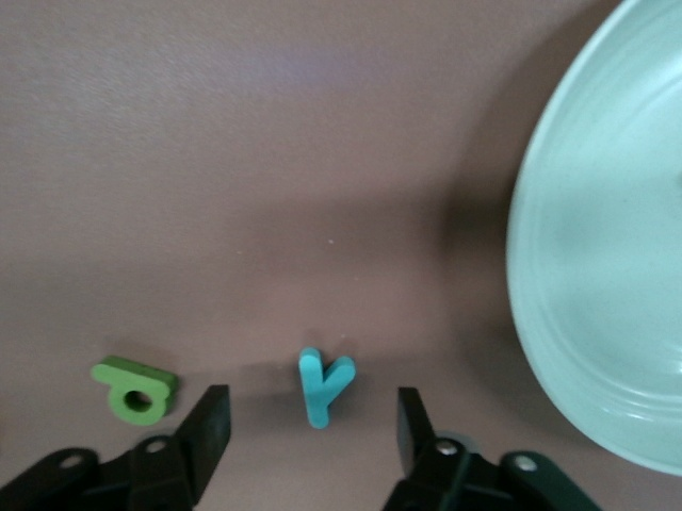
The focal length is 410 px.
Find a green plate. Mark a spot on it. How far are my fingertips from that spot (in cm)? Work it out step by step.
Where the fingertips would meet: pixel (316, 407), depth ≈ 16.4 cm
Green plate: pixel (595, 240), depth ≈ 15.9 cm
Ahead = object depth - fingertip depth = 15.9 - 16.4 = -0.5 cm
Right of the fingertips ≈ 10.9 cm
Down from the fingertips ≈ -6.6 cm
Distance = √(ahead² + right² + down²) = √((-0.5)² + 10.9² + (-6.6)²) = 12.8 cm
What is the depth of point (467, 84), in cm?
15.0
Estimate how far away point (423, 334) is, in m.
0.173
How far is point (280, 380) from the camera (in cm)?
17.8
